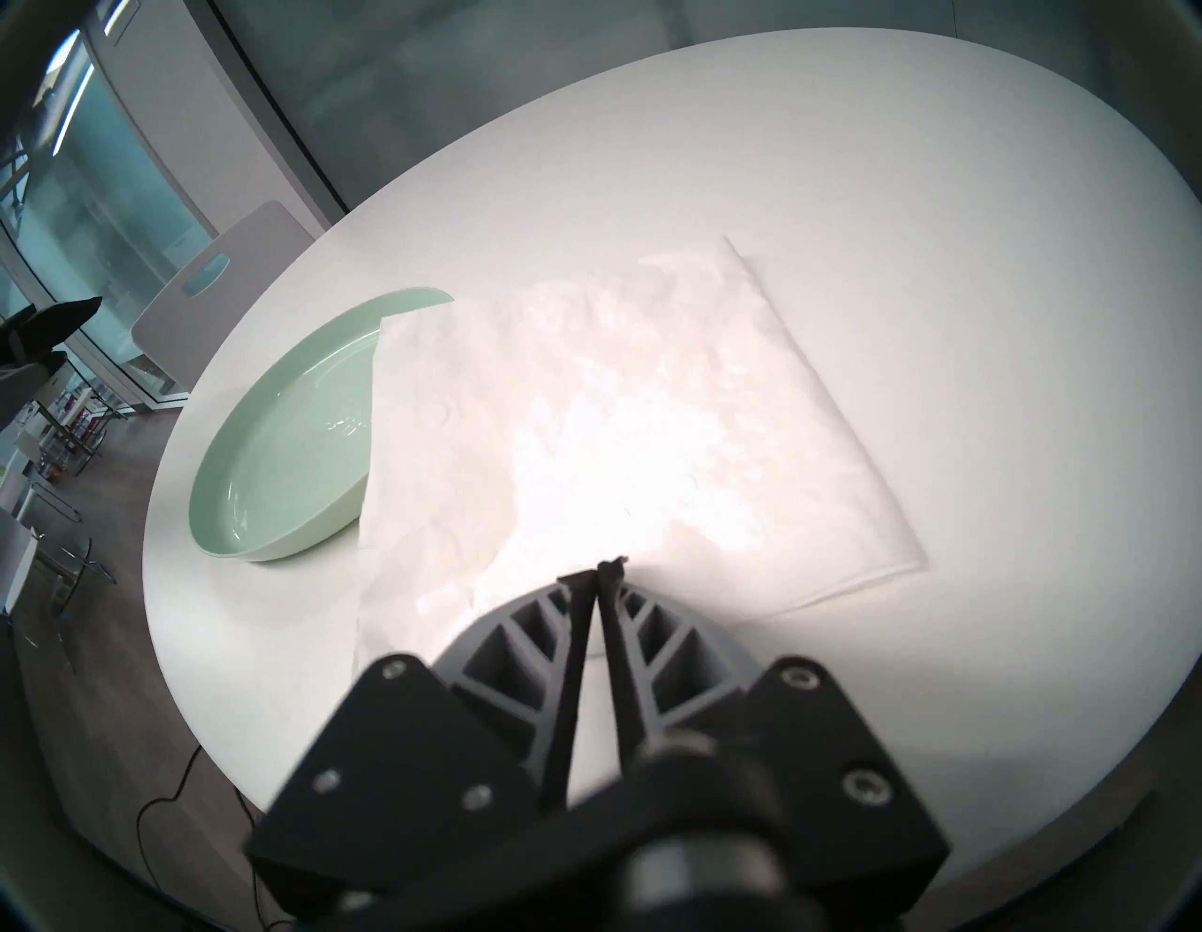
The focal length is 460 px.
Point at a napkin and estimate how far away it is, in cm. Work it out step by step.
Position in the image: (619, 405)
Edge pixels: (368, 480), (840, 413)
Apparent size = √((840 − 368)² + (480 − 413)²) = 477 px
Physical size ≈ 17.9 cm
Depth = focal length × physical size / apparent size = 460 × 17.9 / 477 = 17.3 cm
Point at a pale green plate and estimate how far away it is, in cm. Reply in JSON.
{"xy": [279, 449], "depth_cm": 25.6}
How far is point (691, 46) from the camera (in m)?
0.62
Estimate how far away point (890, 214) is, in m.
0.20
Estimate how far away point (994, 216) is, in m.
0.18
